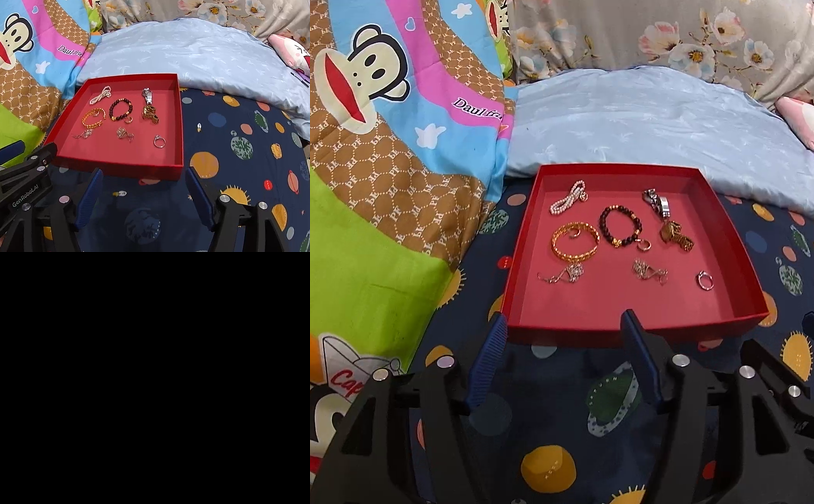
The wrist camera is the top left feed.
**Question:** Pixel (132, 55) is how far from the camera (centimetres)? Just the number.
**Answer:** 45.7

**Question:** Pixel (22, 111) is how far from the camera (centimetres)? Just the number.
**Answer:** 25.7

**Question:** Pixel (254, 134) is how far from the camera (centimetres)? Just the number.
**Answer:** 25.6

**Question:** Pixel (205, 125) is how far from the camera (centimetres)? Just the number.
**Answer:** 28.0

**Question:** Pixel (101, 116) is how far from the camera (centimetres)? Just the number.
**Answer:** 31.4

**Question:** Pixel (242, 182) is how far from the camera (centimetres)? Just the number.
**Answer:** 19.2

